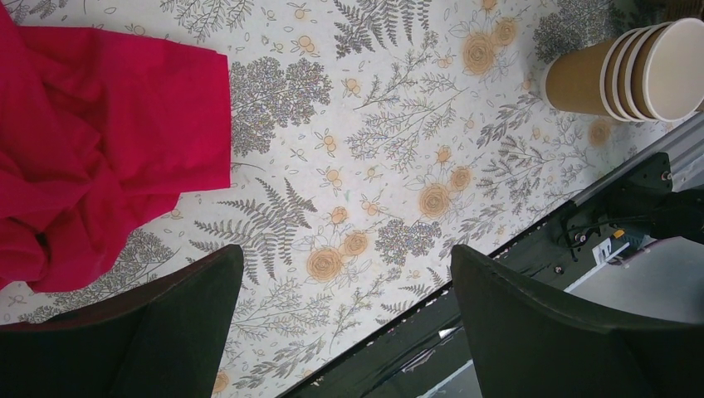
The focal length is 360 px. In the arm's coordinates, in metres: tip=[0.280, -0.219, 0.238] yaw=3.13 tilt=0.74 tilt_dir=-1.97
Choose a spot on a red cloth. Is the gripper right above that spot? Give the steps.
Red cloth: at (115, 99)
Spot straight below the gripper: (277, 178)
Error right in the picture ~ -0.128 m
Error up in the picture ~ 0.073 m
Picture right, in the arm's axes = (cos(yaw), sin(yaw)) = (cos(3.13), sin(3.13)) = (-1.000, 0.012)
Picture up, in the arm's axes = (-sin(yaw), cos(yaw)) = (-0.012, -1.000)
Move = error right * picture right + error up * picture up = -0.128 * (-1.000, 0.012) + 0.073 * (-0.012, -1.000) = (0.127, -0.075) m
Target = tip + move = (0.280, -0.219) + (0.127, -0.075) = (0.407, -0.294) m
Distance to move = sqrt(0.127**2 + (-0.075)**2) = 0.147 m
Lined up (within 0.02 m)? 0.147 >= 0.02, so no
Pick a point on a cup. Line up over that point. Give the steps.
Cup: at (668, 62)
Spot straight below the gripper: (277, 178)
Error right in the picture ~ 0.329 m
Error up in the picture ~ 0.108 m
Picture right, in the arm's axes = (cos(yaw), sin(yaw)) = (cos(3.13), sin(3.13)) = (-1.000, 0.012)
Picture up, in the arm's axes = (-sin(yaw), cos(yaw)) = (-0.012, -1.000)
Move = error right * picture right + error up * picture up = 0.329 * (-1.000, 0.012) + 0.108 * (-0.012, -1.000) = (-0.330, -0.104) m
Target = tip + move = (0.280, -0.219) + (-0.330, -0.104) = (-0.050, -0.323) m
Distance to move = sqrt((-0.330)**2 + (-0.104)**2) = 0.346 m
Already lined up (within 0.02 m)? 0.346 >= 0.02, so no
